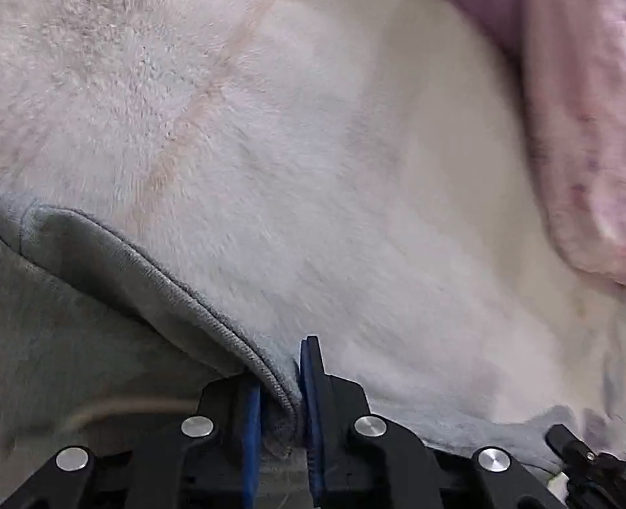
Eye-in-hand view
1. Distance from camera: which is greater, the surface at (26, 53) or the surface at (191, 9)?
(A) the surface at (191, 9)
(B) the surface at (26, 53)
A
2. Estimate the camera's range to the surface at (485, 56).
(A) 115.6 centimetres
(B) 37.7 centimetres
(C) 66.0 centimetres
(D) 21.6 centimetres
B
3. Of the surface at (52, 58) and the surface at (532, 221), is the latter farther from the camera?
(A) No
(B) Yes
B
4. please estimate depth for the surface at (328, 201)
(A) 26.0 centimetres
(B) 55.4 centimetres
A
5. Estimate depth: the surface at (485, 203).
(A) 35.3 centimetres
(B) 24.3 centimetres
A
